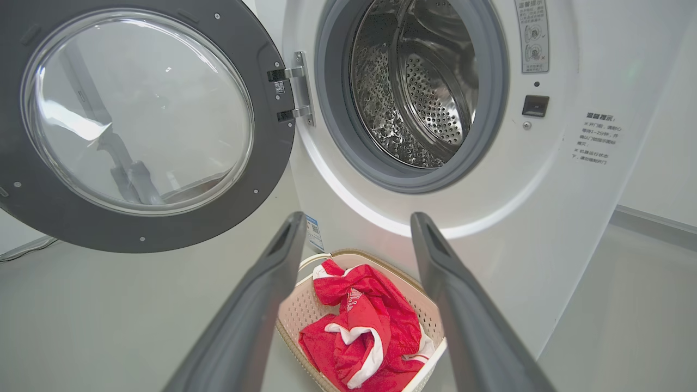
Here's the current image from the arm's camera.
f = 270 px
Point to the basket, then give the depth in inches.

(296, 316), 19.6 inches

